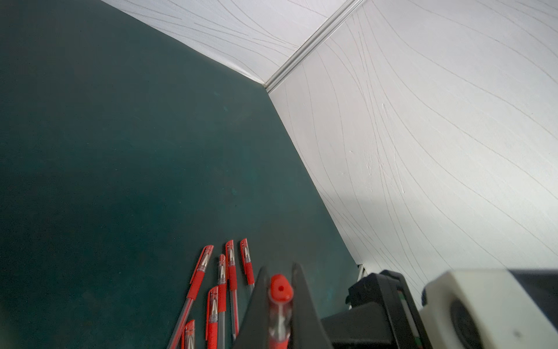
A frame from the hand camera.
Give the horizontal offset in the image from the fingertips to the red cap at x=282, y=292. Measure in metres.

0.002 m to the right

